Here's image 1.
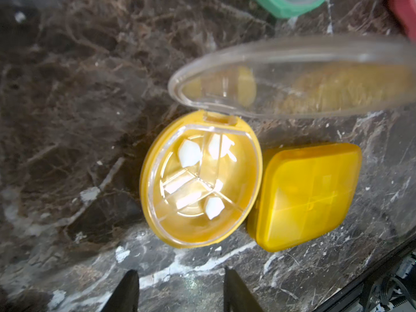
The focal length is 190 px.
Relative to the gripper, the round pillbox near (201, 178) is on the right.
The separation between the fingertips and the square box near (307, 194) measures 10.3 centimeters.
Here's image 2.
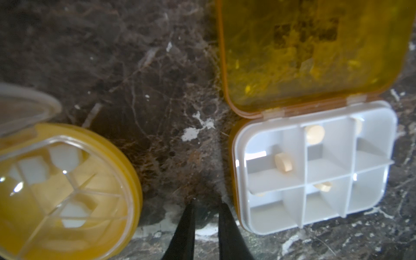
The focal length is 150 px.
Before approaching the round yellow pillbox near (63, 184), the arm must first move 7.5 centimeters left and 3.0 centimeters up.
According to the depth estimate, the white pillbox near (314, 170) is 8.8 centimeters from the camera.
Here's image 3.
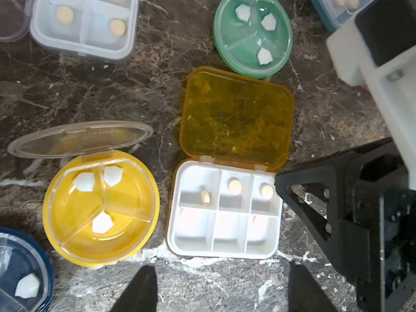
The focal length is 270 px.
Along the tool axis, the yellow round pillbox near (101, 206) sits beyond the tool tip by 8.9 centimeters.
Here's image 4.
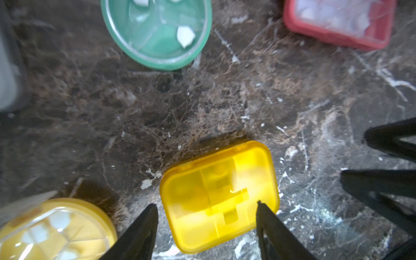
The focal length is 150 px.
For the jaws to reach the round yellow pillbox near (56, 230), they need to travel 11.4 centimeters left, 2.6 centimeters down and 0.5 centimeters forward.
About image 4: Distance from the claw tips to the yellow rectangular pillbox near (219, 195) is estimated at 2.8 centimeters.
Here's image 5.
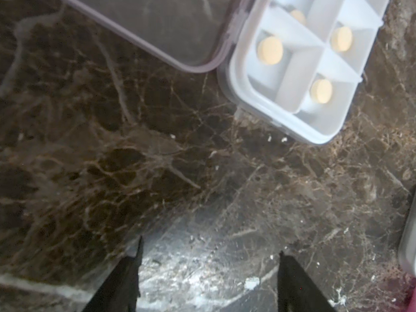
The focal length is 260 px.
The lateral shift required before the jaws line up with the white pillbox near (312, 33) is 4.3 centimeters right.
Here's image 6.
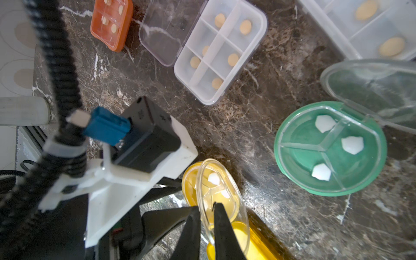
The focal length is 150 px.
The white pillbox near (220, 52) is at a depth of 15.8 centimeters.
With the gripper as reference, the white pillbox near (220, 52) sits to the right.
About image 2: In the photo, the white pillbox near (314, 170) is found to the right of the gripper.
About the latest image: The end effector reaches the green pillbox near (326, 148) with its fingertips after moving 10.6 centimeters right, 1.5 centimeters up and 4.8 centimeters forward.
